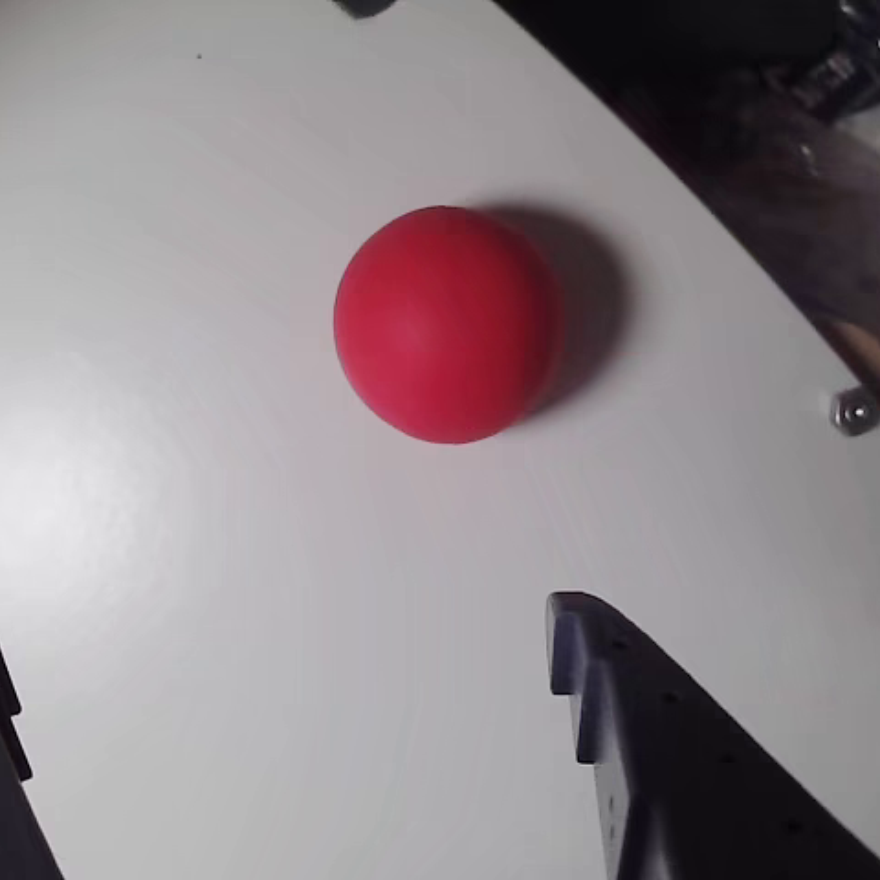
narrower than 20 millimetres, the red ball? no
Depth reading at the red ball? about 230 millimetres
